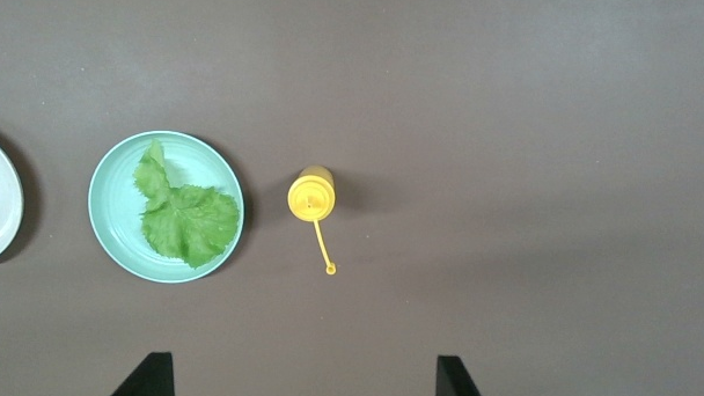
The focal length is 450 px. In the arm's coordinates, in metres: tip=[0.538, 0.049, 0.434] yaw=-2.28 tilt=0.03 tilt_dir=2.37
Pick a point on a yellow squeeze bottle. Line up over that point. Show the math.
Yellow squeeze bottle: pixel (310, 197)
Where the gripper would land: (325, 218)
Error right in the image ~ -0.015 m
Error up in the image ~ 0.023 m
Image right, in the arm's axes = (cos(yaw), sin(yaw)) = (cos(-2.28), sin(-2.28)) = (-0.651, -0.759)
Image up, in the arm's axes = (-sin(yaw), cos(yaw)) = (0.759, -0.651)
Move = error right * image right + error up * image up = -0.015 * (-0.651, -0.759) + 0.023 * (0.759, -0.651) = (0.027, -0.004) m
Target = tip + move = (0.538, 0.049) + (0.027, -0.004) = (0.565, 0.045) m
Distance to move = sqrt(0.027**2 + (-0.004)**2) = 0.027 m
Already lined up (within 0.02 m)? 0.027 >= 0.02, so no
